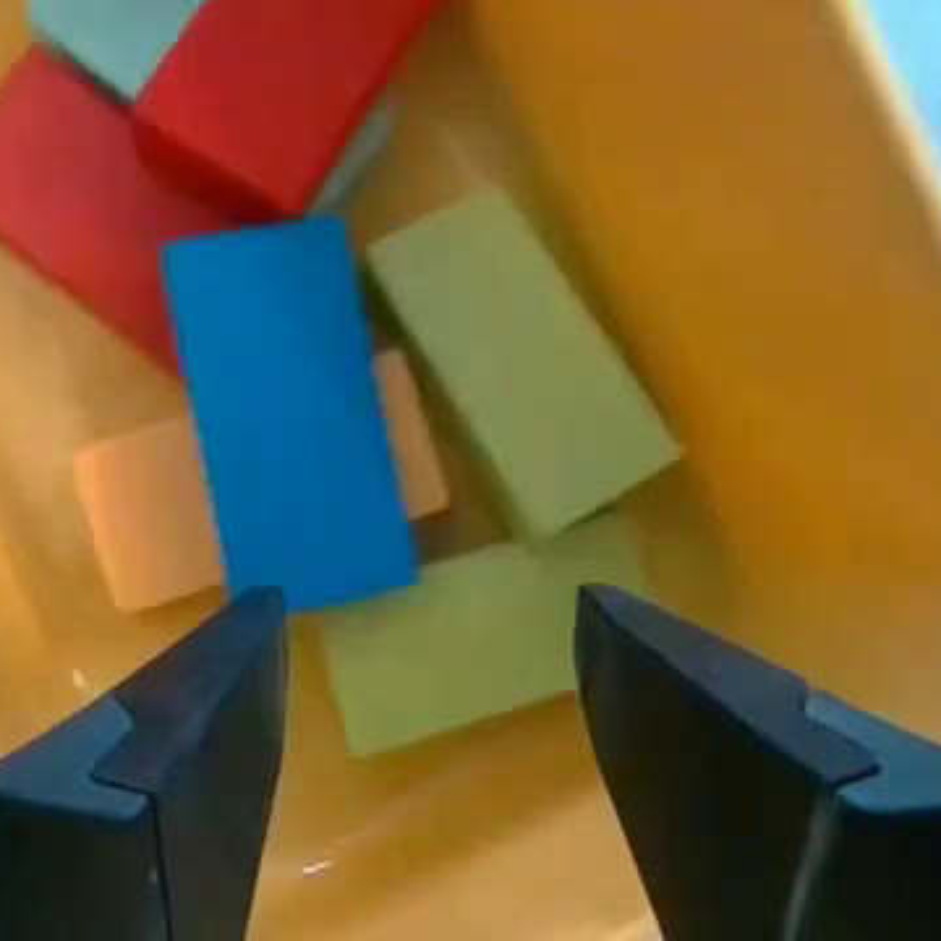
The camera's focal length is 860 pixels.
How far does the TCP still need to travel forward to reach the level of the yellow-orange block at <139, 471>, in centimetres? 4.0cm
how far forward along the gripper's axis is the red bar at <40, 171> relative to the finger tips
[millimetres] 61mm
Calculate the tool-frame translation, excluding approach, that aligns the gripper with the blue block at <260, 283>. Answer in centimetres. left: 2.8cm / up: 3.5cm
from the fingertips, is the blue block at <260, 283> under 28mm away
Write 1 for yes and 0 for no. 0
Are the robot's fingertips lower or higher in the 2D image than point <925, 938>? higher
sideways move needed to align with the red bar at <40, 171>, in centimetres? left: 6.7cm
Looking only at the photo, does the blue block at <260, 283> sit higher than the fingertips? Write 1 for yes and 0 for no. 1
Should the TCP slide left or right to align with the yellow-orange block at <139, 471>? left
